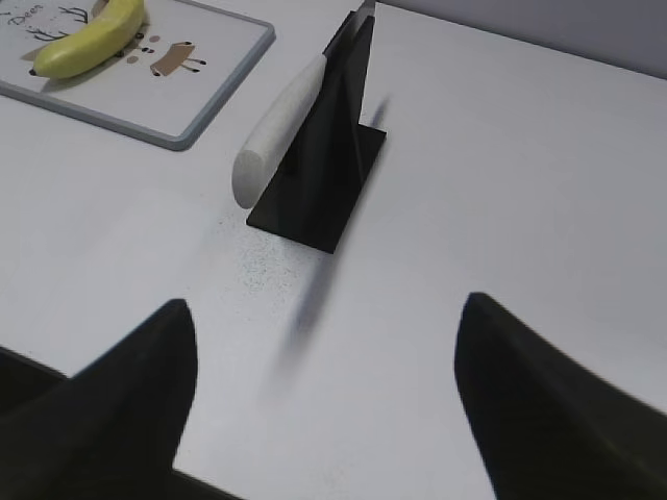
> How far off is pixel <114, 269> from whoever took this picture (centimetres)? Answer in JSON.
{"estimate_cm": 38.9}
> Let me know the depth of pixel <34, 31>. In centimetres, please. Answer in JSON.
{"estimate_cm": 55.4}
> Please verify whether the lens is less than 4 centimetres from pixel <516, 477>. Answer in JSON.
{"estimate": false}
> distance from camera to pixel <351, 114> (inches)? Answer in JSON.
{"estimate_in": 15.8}
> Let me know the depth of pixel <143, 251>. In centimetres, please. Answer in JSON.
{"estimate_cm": 40.0}
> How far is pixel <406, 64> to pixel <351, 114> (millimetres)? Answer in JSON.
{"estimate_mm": 213}
